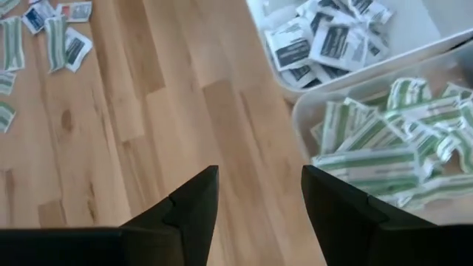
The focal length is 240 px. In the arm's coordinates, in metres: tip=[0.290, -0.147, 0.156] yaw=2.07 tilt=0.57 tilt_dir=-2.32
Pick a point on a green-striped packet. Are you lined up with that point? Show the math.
Green-striped packet: pixel (55, 23)
Going straight down, the gripper lands at: (279, 175)
Gap right in the image ~ -0.326 m
Gap up in the image ~ 0.220 m
Image right, in the arm's axes = (cos(yaw), sin(yaw)) = (cos(2.07), sin(2.07)) = (-0.479, 0.878)
Image up, in the arm's axes = (-sin(yaw), cos(yaw)) = (-0.878, -0.479)
Move = gap right * image right + gap up * image up = -0.326 * (-0.479, 0.878) + 0.220 * (-0.878, -0.479) = (-0.037, -0.392) m
Target = tip + move = (0.290, -0.147) + (-0.037, -0.392) = (0.253, -0.539) m
Length of the move = sqrt((-0.037)**2 + (-0.392)**2) = 0.394 m
Lined up (within 0.02 m)? 0.394 >= 0.02, so no
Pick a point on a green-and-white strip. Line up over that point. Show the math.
Green-and-white strip: pixel (7, 111)
Going straight down, the gripper lands at: (279, 175)
Gap right in the image ~ -0.392 m
Gap up in the image ~ 0.088 m
Image right, in the arm's axes = (cos(yaw), sin(yaw)) = (cos(2.07), sin(2.07)) = (-0.479, 0.878)
Image up, in the arm's axes = (-sin(yaw), cos(yaw)) = (-0.878, -0.479)
Move = gap right * image right + gap up * image up = -0.392 * (-0.479, 0.878) + 0.088 * (-0.878, -0.479) = (0.111, -0.386) m
Target = tip + move = (0.290, -0.147) + (0.111, -0.386) = (0.401, -0.533) m
Length of the move = sqrt(0.111**2 + (-0.386)**2) = 0.402 m
Already lined up (within 0.02 m)? 0.402 >= 0.02, so no
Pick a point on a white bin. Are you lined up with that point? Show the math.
White bin: pixel (431, 23)
Going straight down, the gripper lands at: (279, 175)
Gap right in the image ~ 0.165 m
Gap up in the image ~ 0.161 m
Image right, in the arm's axes = (cos(yaw), sin(yaw)) = (cos(2.07), sin(2.07)) = (-0.479, 0.878)
Image up, in the arm's axes = (-sin(yaw), cos(yaw)) = (-0.878, -0.479)
Move = gap right * image right + gap up * image up = 0.165 * (-0.479, 0.878) + 0.161 * (-0.878, -0.479) = (-0.220, 0.068) m
Target = tip + move = (0.290, -0.147) + (-0.220, 0.068) = (0.070, -0.079) m
Length of the move = sqrt((-0.220)**2 + 0.068**2) = 0.230 m
Lined up (within 0.02 m)? 0.230 >= 0.02, so no
